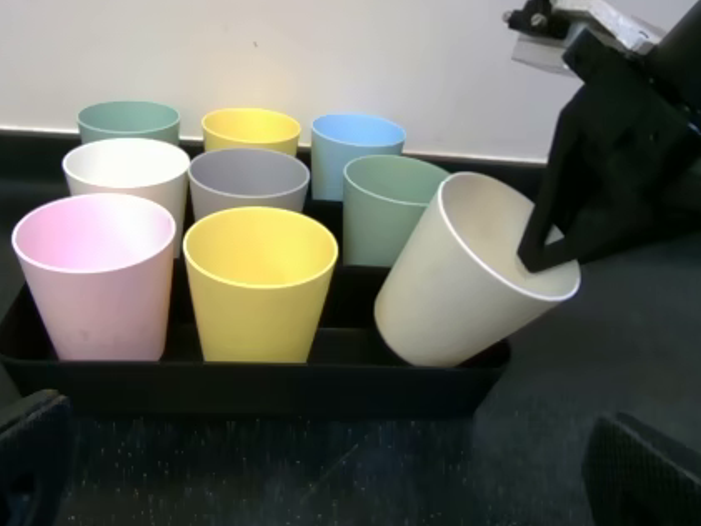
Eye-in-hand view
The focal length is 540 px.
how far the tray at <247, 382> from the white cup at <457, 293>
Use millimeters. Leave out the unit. 109
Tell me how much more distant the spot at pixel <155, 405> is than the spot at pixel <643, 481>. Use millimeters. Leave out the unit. 180
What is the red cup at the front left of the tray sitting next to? That cup is pink, not red; it's next to a yellow one.
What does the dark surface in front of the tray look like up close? It is dark with small pale specks and a faint scratch.
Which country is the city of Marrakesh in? Marrakesh is in Morocco.
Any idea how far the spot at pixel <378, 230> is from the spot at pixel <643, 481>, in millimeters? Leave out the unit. 257
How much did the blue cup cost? I can't tell the cup's price from a photo.
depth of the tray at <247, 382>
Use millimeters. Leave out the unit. 262
